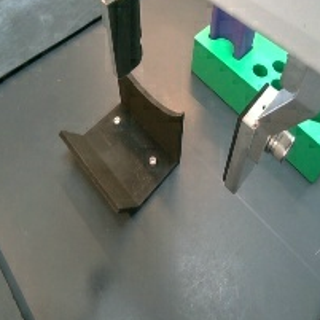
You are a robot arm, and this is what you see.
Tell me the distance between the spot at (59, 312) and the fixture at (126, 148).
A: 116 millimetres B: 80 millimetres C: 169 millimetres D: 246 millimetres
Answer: C
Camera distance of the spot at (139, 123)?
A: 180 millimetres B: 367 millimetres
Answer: B
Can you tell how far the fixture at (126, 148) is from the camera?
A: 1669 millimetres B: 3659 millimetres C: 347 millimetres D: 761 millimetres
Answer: C
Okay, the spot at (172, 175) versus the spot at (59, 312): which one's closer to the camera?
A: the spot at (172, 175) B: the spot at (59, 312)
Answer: B
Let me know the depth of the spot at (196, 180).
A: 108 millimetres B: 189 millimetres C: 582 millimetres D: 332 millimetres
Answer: D
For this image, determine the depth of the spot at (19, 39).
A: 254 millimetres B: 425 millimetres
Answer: B
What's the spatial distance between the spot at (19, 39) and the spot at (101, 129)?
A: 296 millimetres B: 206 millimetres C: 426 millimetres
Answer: B
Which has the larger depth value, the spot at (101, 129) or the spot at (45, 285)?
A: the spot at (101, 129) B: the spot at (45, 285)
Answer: A
